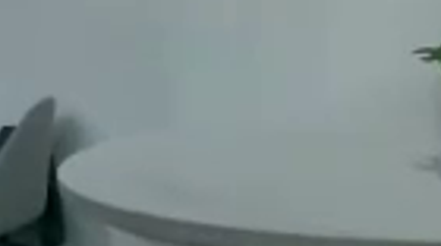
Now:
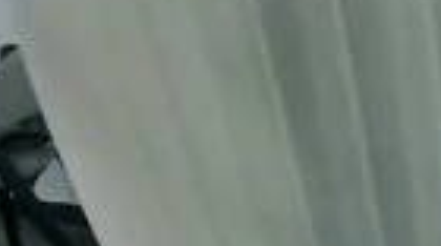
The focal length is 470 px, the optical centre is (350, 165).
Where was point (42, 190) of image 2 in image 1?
out of view
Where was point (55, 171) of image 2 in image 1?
out of view
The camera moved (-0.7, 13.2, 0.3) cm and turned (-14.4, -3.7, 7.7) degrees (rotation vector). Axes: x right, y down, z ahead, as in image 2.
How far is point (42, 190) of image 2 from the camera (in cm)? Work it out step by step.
In image 1: out of view, so can't triangulate
Estimated depth: about 154.6 cm
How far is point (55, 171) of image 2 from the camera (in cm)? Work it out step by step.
In image 1: out of view, so can't triangulate
Estimated depth: about 146.1 cm
